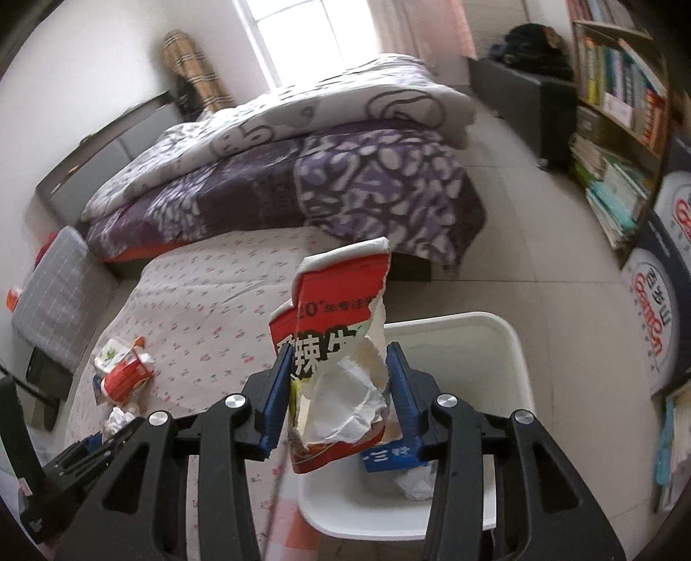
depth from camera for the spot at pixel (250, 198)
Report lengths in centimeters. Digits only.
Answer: 48.2
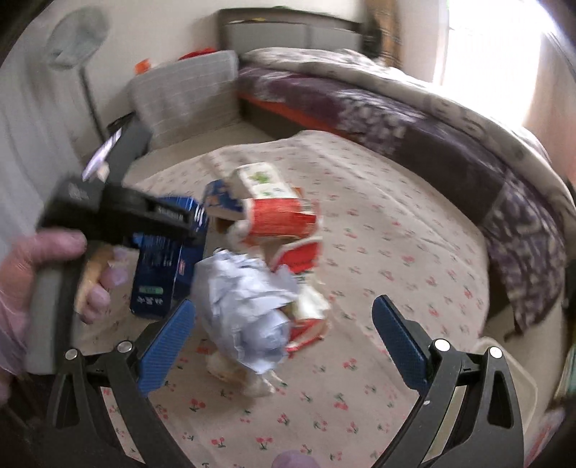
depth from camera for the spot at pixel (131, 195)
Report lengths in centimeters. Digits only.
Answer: 12.9
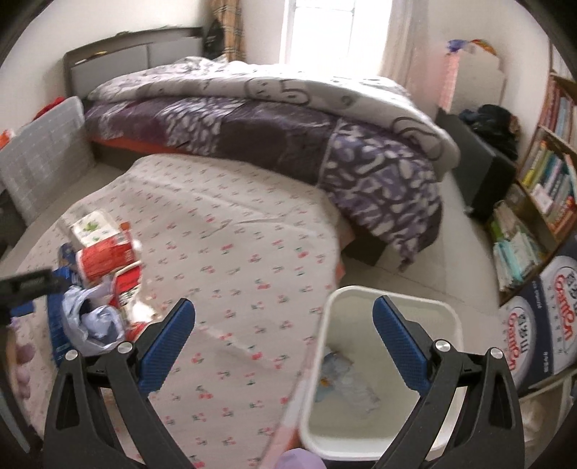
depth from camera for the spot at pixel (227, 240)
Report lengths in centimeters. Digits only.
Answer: 32.1
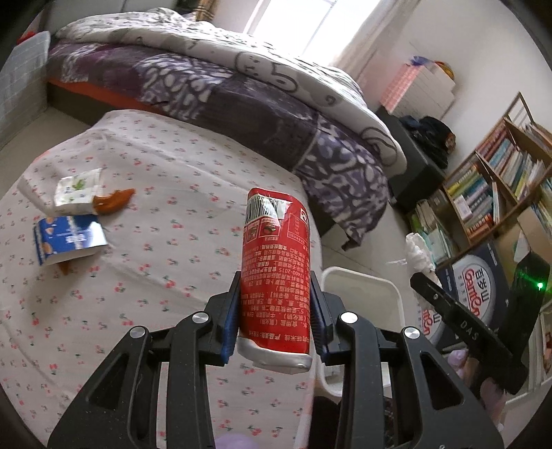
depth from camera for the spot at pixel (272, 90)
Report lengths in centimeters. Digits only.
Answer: 49.8
